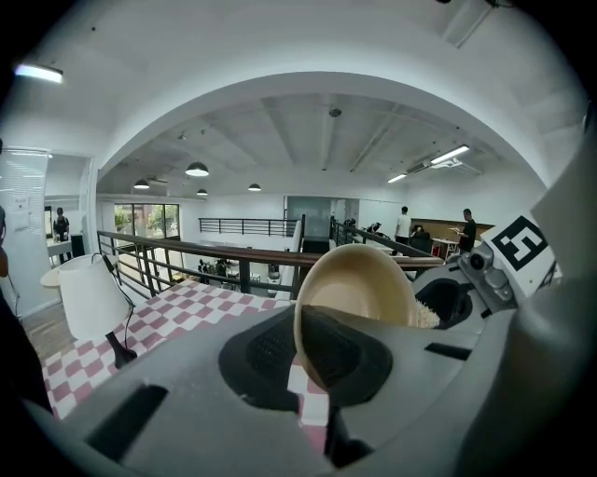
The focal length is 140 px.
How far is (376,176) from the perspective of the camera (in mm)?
5623

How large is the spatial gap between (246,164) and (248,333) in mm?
6458

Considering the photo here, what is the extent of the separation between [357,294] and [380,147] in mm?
4897

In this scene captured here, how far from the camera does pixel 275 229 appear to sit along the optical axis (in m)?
6.426

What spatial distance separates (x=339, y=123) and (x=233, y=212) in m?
5.610

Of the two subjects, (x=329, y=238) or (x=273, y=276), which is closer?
(x=273, y=276)

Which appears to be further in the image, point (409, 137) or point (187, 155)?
point (187, 155)

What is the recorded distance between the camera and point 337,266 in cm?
13.0

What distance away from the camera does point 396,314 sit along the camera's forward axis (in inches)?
4.64

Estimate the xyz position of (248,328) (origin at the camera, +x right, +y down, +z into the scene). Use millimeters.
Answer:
(-26, 50, 66)

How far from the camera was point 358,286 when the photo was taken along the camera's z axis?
0.445 feet

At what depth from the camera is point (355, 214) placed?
6.157 metres

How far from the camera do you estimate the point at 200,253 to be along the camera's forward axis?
2.880 feet

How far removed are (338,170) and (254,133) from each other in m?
3.811

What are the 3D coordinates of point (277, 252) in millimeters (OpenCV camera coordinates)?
(-121, 96, 832)

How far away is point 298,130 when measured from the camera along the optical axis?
3247 millimetres

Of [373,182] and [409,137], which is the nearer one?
[409,137]
